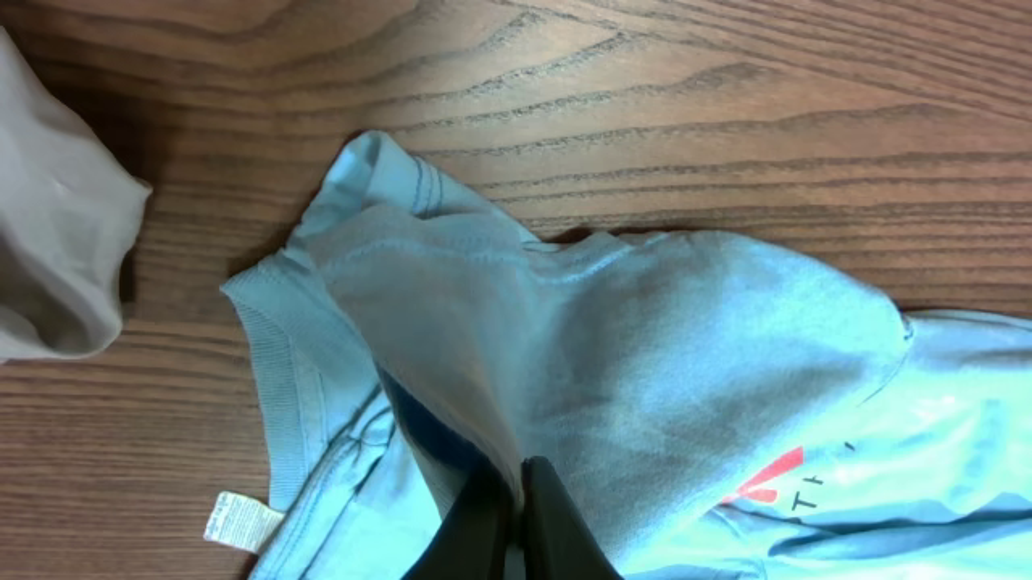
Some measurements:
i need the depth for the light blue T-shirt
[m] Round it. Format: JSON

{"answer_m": 0.21}

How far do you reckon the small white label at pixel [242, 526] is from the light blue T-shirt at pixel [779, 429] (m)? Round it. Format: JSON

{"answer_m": 0.23}

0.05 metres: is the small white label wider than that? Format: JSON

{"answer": false}

